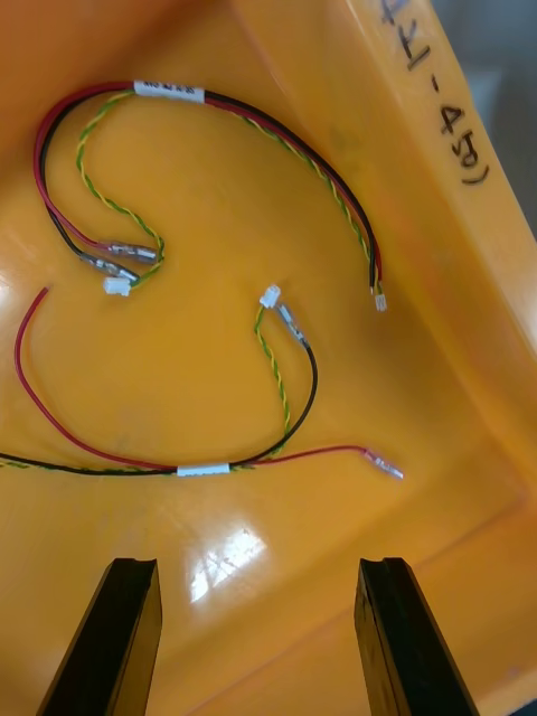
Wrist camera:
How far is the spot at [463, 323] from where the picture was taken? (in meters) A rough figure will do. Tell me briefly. Roughly 0.16 m.
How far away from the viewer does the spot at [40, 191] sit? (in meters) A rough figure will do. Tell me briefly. 0.16 m.
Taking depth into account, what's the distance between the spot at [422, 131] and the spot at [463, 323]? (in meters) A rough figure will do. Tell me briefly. It's about 0.08 m.
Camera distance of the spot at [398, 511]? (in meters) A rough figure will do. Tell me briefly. It's roughly 0.22 m from the lens.
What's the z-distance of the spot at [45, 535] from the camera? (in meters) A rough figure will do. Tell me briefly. About 0.20 m from the camera.
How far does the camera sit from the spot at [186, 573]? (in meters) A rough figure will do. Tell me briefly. Its depth is about 0.22 m.
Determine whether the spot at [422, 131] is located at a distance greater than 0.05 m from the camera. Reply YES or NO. YES
